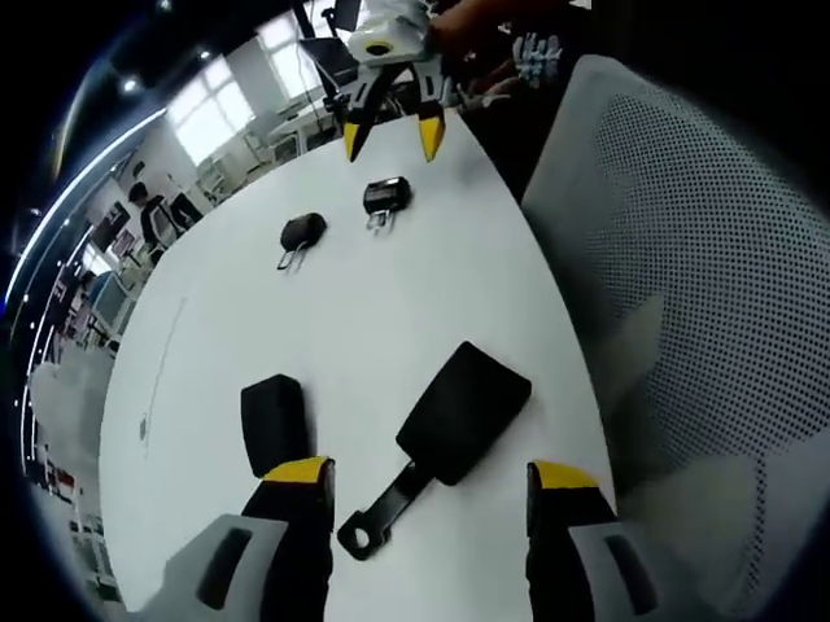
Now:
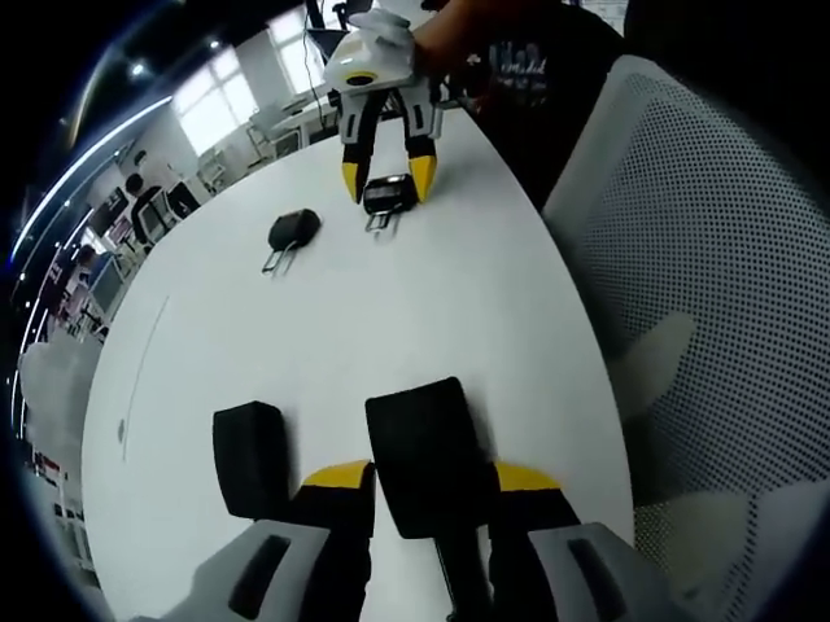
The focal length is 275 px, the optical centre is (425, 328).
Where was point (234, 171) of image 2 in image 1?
[233, 178]
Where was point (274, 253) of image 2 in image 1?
[286, 253]
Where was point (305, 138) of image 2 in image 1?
[302, 141]
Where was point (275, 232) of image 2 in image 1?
[286, 234]
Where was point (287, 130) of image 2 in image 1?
[284, 135]
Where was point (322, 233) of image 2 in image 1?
[328, 234]
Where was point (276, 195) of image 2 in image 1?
[281, 198]
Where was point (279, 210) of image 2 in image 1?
[288, 215]
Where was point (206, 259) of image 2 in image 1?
[220, 263]
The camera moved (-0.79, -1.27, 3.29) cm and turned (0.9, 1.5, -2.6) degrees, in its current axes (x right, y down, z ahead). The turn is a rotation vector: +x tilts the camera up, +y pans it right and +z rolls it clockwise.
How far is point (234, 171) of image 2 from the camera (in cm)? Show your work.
Match in image 1: (233, 178)
Lens distortion: too large to triangulate
Depth ≈ 316.5 cm
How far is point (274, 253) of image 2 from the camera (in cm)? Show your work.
Match in image 1: (286, 253)
Lens distortion: too large to triangulate
Depth ≈ 26.6 cm
